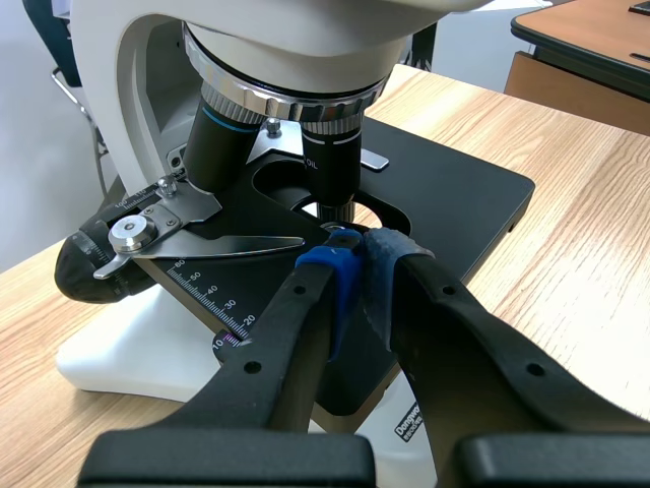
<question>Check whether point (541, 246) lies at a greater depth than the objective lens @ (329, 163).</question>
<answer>yes</answer>
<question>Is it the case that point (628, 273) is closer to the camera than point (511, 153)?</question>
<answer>yes</answer>
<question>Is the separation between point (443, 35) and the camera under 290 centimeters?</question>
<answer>yes</answer>
